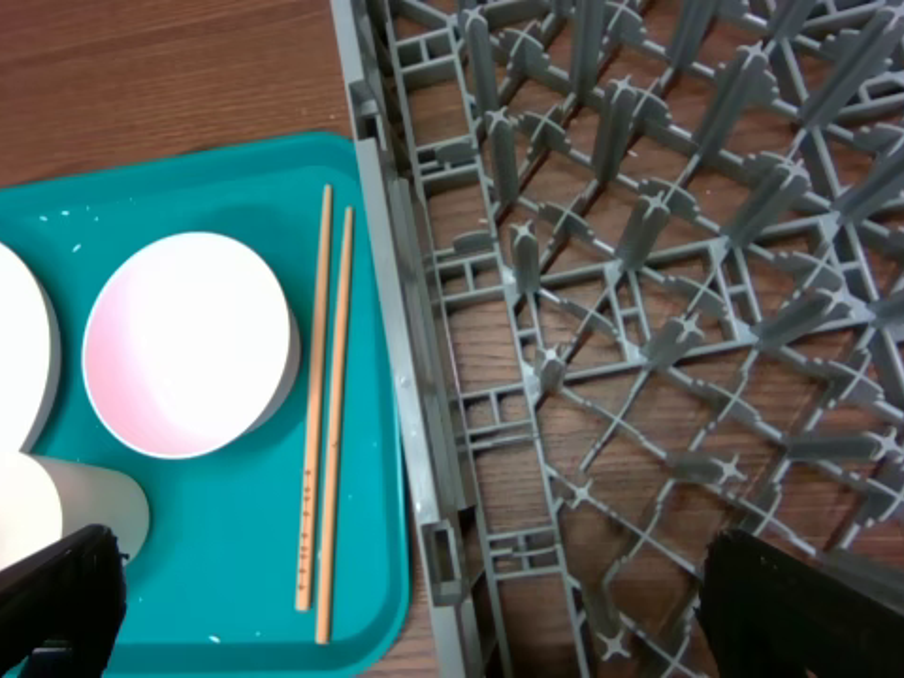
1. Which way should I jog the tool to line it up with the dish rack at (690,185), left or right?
Right
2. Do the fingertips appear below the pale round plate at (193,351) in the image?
Yes
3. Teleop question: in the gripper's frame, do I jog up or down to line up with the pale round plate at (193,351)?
Down
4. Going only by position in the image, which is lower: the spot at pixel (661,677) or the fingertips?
The spot at pixel (661,677)
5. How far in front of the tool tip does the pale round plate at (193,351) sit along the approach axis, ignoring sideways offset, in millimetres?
250 mm
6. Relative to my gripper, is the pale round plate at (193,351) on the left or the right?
Left
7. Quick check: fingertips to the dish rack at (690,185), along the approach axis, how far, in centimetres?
26.2 cm
